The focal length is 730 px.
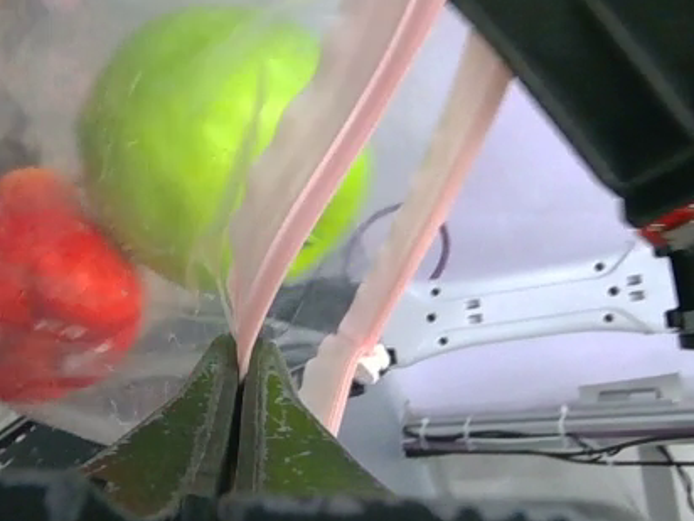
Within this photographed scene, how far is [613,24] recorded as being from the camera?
17.1 cm

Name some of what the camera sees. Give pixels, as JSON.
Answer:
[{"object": "red fruit", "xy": [41, 273]}, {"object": "apple", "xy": [199, 139]}, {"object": "pink zipper", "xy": [327, 145]}]

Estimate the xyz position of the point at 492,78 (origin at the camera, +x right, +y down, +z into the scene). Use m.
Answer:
(0.037, -0.047, 0.193)

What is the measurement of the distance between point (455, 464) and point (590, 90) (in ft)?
2.79

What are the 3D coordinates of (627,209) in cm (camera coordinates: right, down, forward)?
(6.9, -1.3, 18.8)

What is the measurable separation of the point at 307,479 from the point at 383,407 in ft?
2.58

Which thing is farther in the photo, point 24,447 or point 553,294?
point 553,294

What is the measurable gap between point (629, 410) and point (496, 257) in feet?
0.69

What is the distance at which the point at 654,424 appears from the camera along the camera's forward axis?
76.1 cm

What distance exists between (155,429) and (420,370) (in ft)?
2.69

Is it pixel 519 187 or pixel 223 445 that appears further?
pixel 519 187

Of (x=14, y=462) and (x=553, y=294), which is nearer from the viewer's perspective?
(x=14, y=462)

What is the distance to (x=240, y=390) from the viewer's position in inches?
4.31

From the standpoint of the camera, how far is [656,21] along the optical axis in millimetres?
170

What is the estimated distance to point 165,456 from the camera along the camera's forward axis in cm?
8.3

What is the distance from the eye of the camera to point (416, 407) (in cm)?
90.9

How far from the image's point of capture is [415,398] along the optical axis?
0.91 m

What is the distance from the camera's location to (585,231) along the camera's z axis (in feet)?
2.47
